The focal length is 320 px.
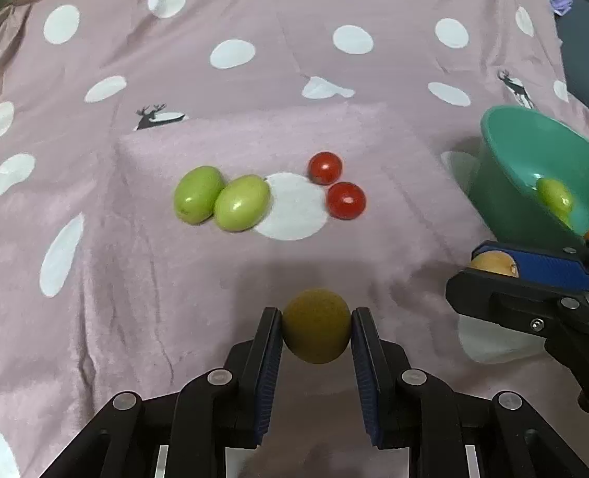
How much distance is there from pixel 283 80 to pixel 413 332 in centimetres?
34.5

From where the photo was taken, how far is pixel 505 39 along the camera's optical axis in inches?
16.97

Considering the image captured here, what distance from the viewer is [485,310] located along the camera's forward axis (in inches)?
3.93

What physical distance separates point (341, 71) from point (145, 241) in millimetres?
353

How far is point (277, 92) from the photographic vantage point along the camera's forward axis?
36.6 cm

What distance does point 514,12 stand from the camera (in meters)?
0.408

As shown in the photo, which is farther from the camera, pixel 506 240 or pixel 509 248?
pixel 506 240

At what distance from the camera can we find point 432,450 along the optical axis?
0.170 ft

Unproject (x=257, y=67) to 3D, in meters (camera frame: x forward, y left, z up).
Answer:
(0.404, 0.055, 0.240)

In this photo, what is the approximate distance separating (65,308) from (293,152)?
0.739 feet

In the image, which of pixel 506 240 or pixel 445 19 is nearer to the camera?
pixel 506 240

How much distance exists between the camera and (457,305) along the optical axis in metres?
0.109

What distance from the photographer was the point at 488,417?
6.1 centimetres

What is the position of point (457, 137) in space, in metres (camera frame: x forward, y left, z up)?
(0.331, -0.191, 0.120)

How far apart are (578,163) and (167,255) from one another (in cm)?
41.6

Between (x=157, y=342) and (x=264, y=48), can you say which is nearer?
(x=157, y=342)

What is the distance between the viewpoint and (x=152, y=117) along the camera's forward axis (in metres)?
0.335

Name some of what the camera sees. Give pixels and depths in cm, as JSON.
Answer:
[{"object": "round fruit", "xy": [317, 332], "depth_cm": 10.9}]
